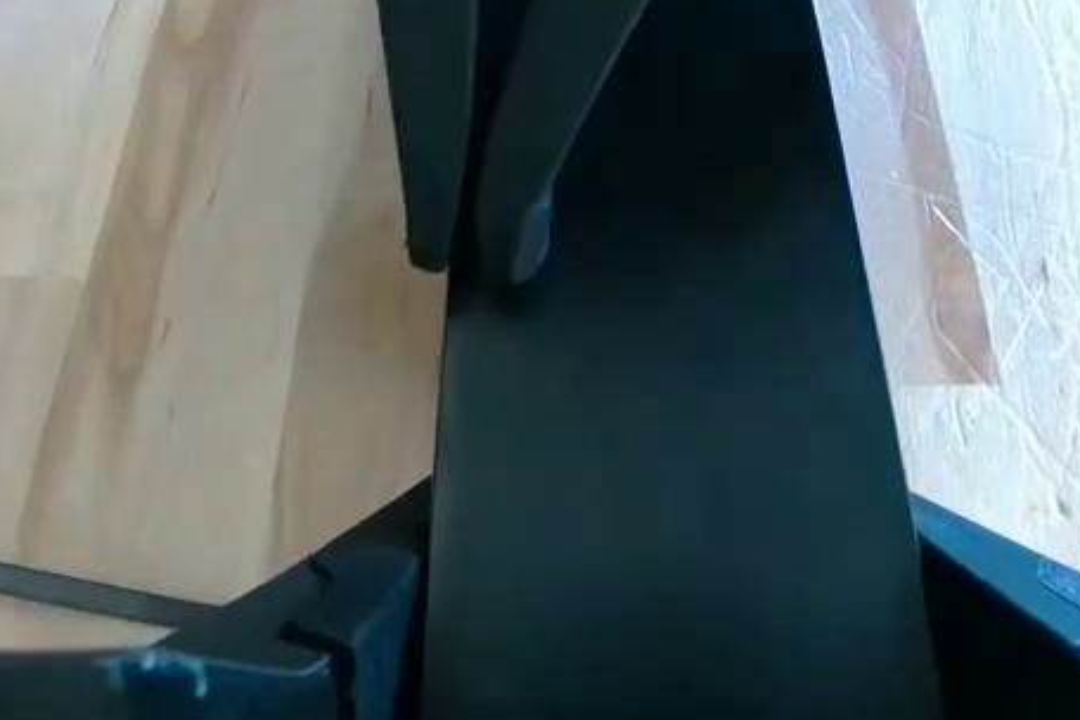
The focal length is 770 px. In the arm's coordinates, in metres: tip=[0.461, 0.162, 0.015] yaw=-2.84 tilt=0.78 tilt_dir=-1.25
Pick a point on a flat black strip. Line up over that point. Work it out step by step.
Flat black strip: pixel (657, 413)
Where the gripper would land: (657, 498)
Offset right in the picture ≈ -0.002 m
Offset up in the picture ≈ 0.001 m
Picture right, in the arm's axes = (cos(yaw), sin(yaw)) = (cos(-2.84), sin(-2.84)) = (-0.955, -0.297)
Picture up, in the arm's axes = (-sin(yaw), cos(yaw)) = (0.297, -0.955)
Move = offset right * picture right + offset up * picture up = -0.002 * (-0.955, -0.297) + 0.001 * (0.297, -0.955) = (0.002, 0.000) m
New position = tip + move = (0.461, 0.162) + (0.002, 0.000) = (0.463, 0.162) m
Length of the move = sqrt(0.002^2 + 0.000^2) = 0.002 m
Already lined up (within 0.02 m)? 0.002 < 0.02, so yes
